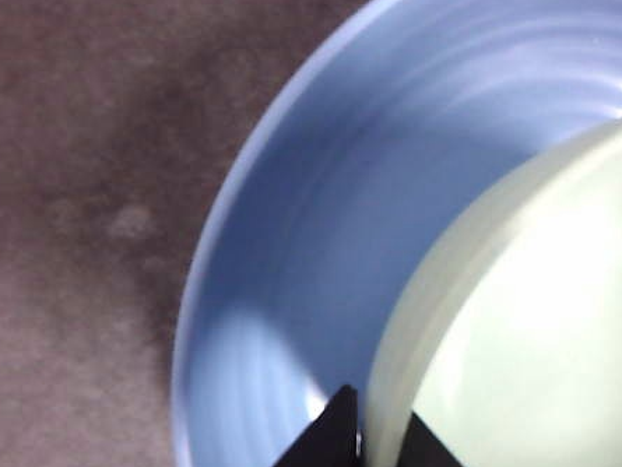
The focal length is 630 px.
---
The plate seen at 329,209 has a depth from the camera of 14.5 centimetres.
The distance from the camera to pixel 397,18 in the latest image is 12.9 centimetres.
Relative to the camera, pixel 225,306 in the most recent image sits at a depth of 13.4 centimetres.
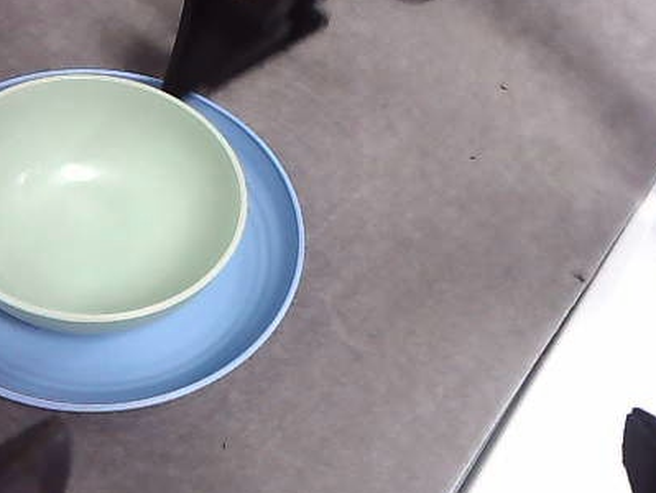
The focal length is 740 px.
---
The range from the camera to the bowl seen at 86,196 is 40.4 centimetres.
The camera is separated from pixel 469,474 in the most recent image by 38.6 centimetres.
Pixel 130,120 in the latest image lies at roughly 40.3 centimetres from the camera.
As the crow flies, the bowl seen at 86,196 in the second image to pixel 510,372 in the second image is 25.3 centimetres.
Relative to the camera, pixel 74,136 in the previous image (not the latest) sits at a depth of 14.2 centimetres.
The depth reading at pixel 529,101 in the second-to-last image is 15.1 centimetres.
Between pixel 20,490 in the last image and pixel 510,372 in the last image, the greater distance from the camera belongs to pixel 510,372 in the last image.
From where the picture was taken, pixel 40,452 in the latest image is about 11.2 centimetres away.
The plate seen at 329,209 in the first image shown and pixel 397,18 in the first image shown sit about 4.3 centimetres from each other.
